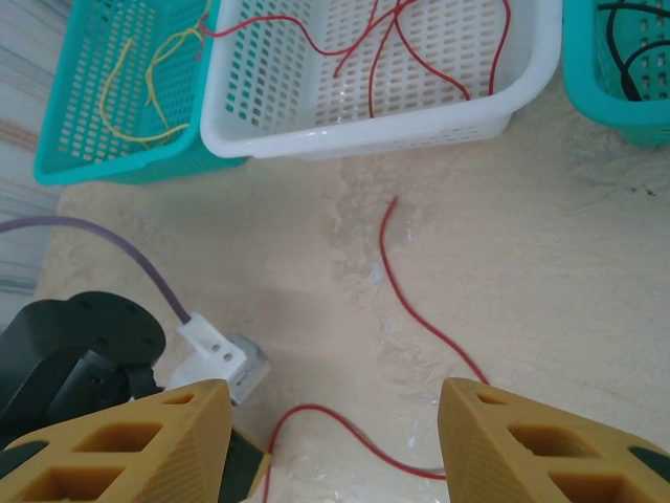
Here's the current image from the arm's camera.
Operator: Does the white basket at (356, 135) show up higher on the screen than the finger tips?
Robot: yes
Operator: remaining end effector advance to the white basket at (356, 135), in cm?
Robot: 20.3
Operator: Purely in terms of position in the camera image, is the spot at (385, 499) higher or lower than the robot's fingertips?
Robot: lower
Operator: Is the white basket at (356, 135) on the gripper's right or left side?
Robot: right
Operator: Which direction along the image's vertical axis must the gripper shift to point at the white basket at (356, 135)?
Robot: up
